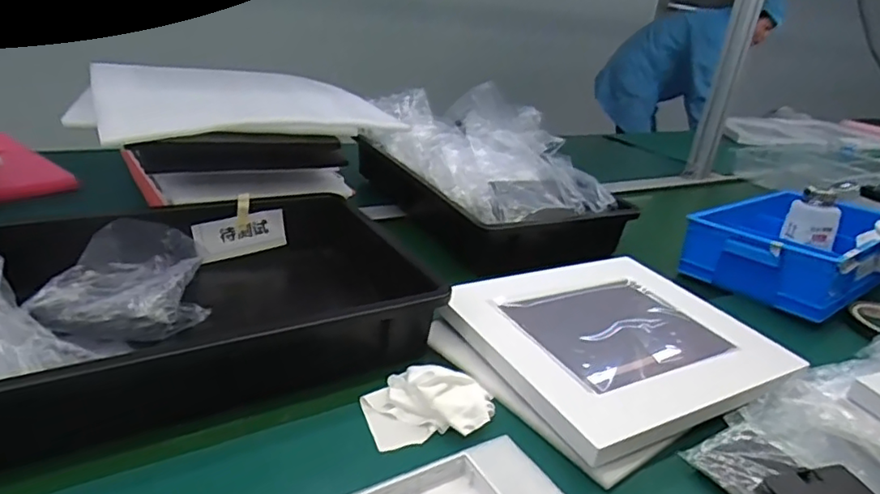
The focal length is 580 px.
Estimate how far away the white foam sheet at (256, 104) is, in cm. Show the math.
Opposite edges: (62, 124), (405, 124)
Physical span ≈ 41.6 cm
Apparent span = 405 - 62 = 343 px
Distance from the camera = focal length · physical span / apparent span = 580 · 41.6 / 343 = 70.3 cm
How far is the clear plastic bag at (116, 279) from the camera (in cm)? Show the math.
Opposite edges: (25, 309), (211, 310)
Physical span ≈ 16.8 cm
Apparent span = √((211 - 25)² + (310 - 309)²) = 186 px
Distance from the camera = focal length · physical span / apparent span = 580 · 16.8 / 186 = 52.4 cm
